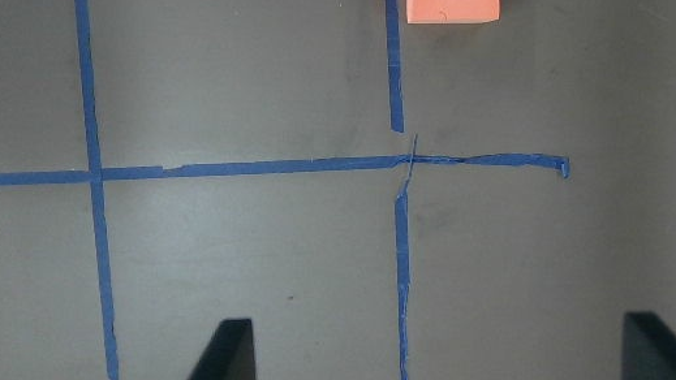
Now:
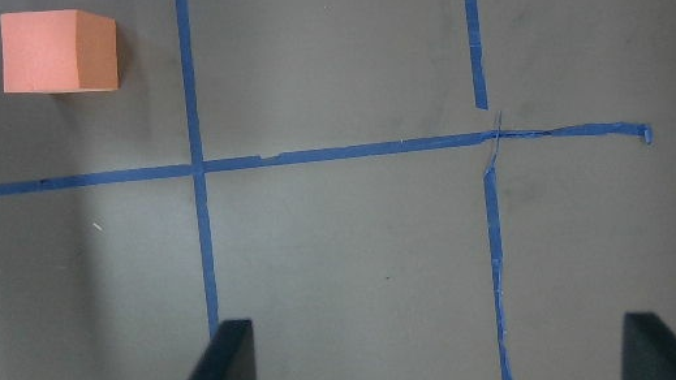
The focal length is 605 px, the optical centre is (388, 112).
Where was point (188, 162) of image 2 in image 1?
[85, 168]
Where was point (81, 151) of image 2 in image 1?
out of view
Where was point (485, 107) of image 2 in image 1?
[400, 130]
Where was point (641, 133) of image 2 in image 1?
[558, 166]
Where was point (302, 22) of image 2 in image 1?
[211, 28]
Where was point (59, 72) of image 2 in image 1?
out of view
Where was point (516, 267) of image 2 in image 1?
[422, 293]
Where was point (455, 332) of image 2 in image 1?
[356, 355]
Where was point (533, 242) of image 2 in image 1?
[441, 270]
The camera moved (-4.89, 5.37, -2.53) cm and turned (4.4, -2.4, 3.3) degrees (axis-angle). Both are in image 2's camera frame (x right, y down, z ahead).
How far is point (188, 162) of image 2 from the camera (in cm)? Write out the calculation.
In image 1: (85, 168)
Lens distortion: small
With the camera's turn undone = (85, 168) rotated by (-4.4, 2.4, -3.3) degrees = (118, 230)
Shift in x = 118 - 188 = -70 px
Pixels from centre = 118 - 388 = -270 px
Depth = (focal length * move right - pixels from centre * move ahead) / shift = (605 * (-4.89) - (-270) * (-2.53)) / (-70) = (-2958.45 - 683.1) / (-70) = -3641.55 / (-70) = 52.0 cm
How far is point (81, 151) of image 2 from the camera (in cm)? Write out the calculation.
In image 1: out of view, so can't triangulate
Depth by eye ≈ 51.9 cm
